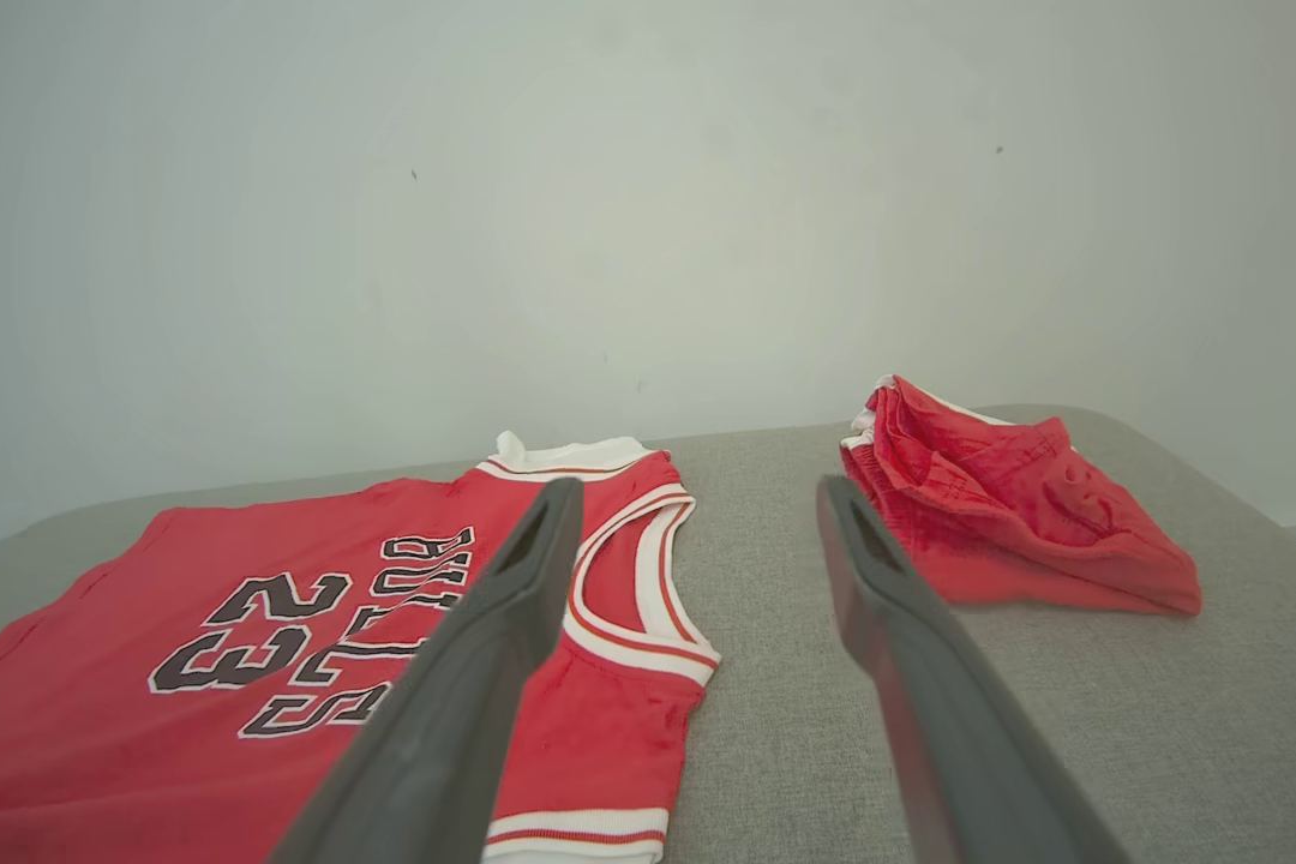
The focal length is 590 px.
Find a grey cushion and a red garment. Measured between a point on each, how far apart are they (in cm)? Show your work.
Grey cushion: pixel (1265, 727), depth ≈ 22.4 cm
Red garment: pixel (1014, 523), depth ≈ 27.0 cm
Difference across the image ≈ 11.2 cm
Depth difference = 27.0 - 22.4 = 4.6 cm
Distance = √(difference across the image² + depth difference²) = √(11.2² + 4.6²) = 12.1 cm
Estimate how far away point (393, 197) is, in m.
0.562
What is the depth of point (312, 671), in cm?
27.9
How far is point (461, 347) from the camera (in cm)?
62.4
